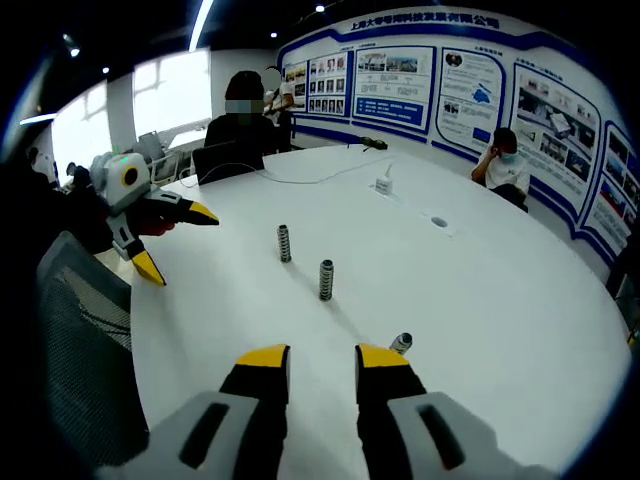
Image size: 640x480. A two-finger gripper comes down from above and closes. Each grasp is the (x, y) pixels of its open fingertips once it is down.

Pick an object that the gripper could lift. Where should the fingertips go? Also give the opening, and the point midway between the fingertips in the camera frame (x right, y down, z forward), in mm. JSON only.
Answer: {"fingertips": [[272, 236], [297, 255]], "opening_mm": 58, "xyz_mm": [-55, -2, 291]}

